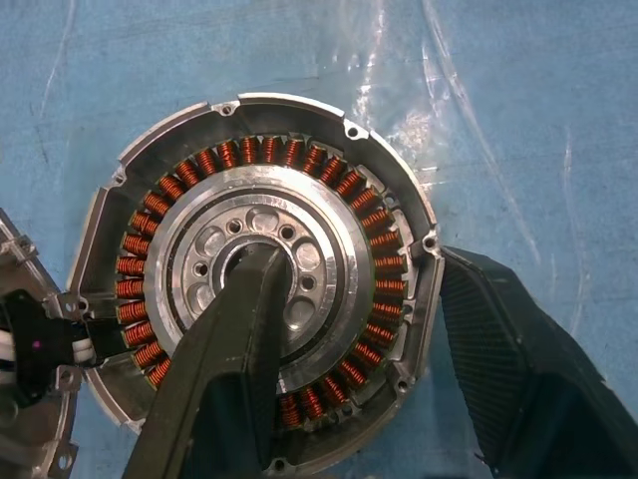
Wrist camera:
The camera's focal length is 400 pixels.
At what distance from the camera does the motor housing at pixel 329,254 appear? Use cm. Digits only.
10
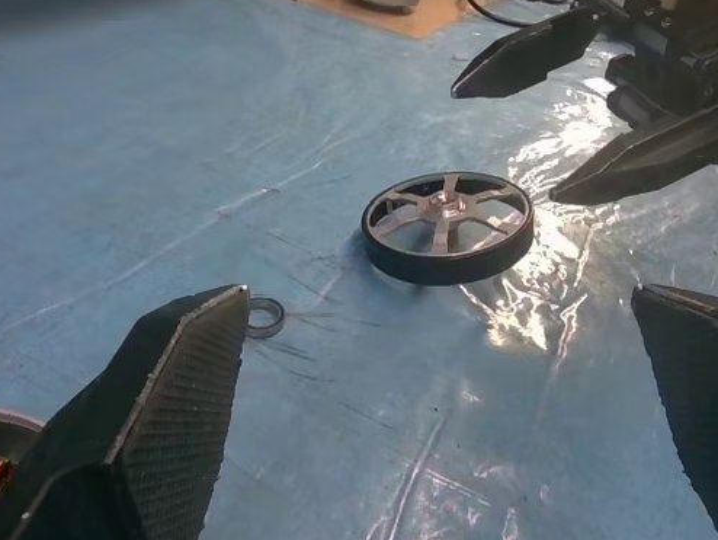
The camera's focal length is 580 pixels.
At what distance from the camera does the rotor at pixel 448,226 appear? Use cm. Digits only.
27
